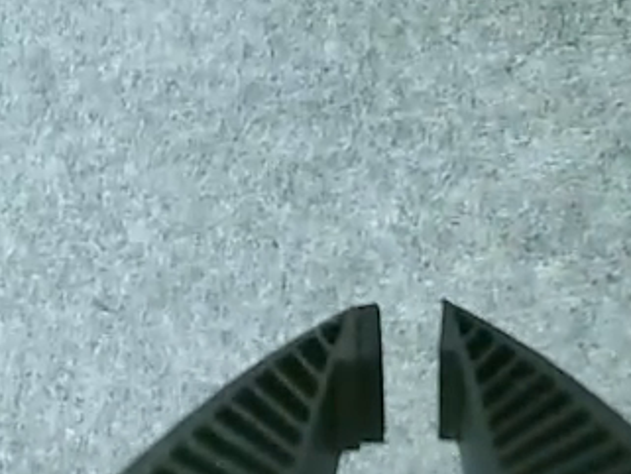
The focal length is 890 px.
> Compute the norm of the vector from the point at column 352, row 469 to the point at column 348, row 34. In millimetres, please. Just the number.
119
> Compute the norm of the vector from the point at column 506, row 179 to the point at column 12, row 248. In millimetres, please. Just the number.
197
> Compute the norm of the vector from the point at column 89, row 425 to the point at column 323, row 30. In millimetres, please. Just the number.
141
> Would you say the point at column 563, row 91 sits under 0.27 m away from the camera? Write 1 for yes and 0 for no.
1
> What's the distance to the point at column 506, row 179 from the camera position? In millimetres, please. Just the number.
212
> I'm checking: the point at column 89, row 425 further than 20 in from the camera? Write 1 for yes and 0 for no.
0
